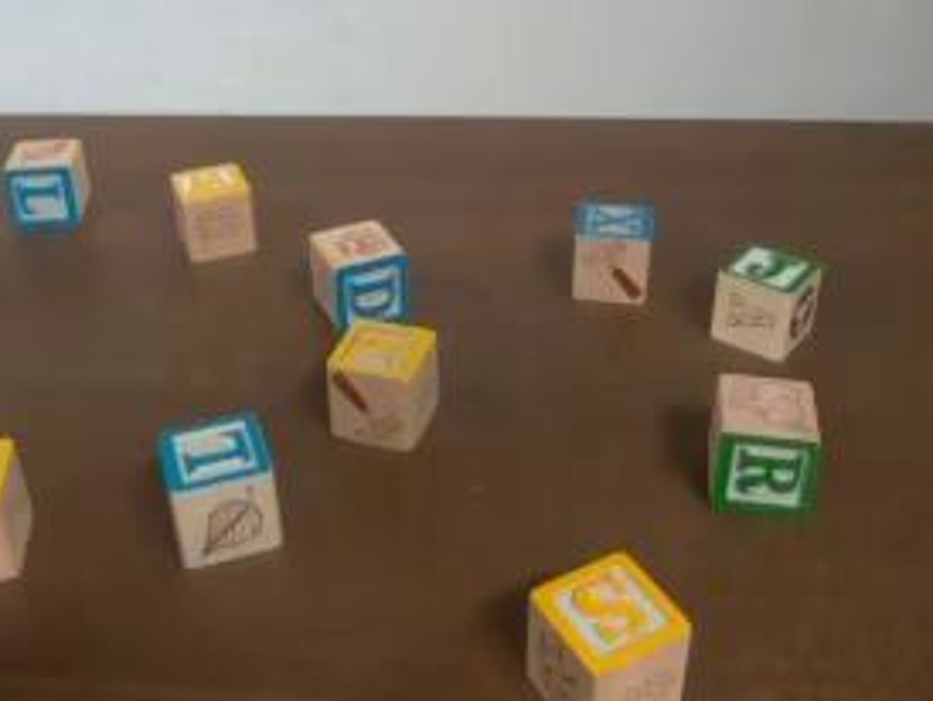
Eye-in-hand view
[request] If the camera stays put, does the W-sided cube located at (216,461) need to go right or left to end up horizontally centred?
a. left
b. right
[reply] b. right
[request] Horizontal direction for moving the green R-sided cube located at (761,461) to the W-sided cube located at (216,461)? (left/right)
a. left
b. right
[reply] a. left
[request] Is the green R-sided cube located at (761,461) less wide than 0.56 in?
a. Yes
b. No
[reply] b. No
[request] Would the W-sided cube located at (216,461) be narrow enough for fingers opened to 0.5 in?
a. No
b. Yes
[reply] a. No
